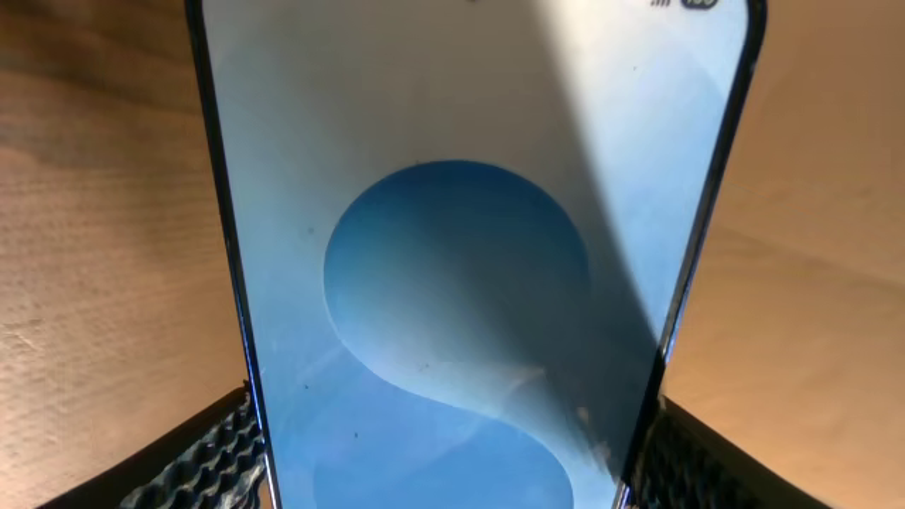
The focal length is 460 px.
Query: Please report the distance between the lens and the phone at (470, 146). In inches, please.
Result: Approximately 2.7 inches
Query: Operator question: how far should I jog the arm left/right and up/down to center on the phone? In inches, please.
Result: 0.1 inches to the right; 2.2 inches up
